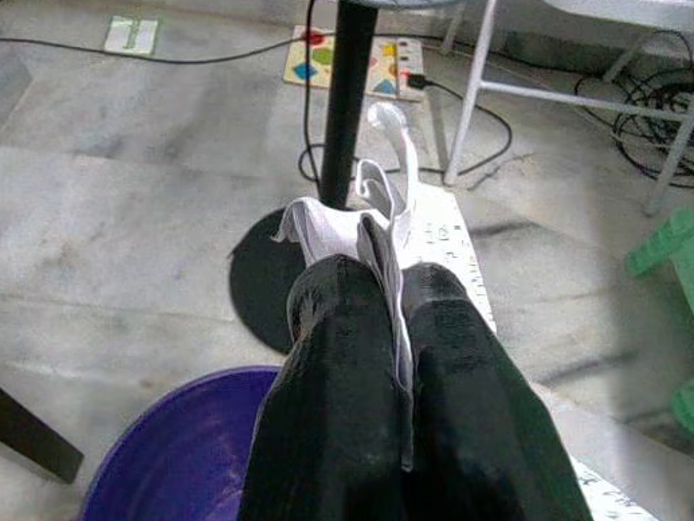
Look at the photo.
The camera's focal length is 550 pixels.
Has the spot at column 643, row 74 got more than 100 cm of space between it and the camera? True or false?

True.

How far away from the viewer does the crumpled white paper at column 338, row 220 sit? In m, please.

0.103 m.

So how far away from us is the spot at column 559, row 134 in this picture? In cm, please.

112.2 cm.

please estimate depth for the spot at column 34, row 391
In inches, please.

29.0 in.

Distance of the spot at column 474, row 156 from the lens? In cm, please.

105.9 cm.

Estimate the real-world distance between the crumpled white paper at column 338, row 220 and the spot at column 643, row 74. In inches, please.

54.0 in.

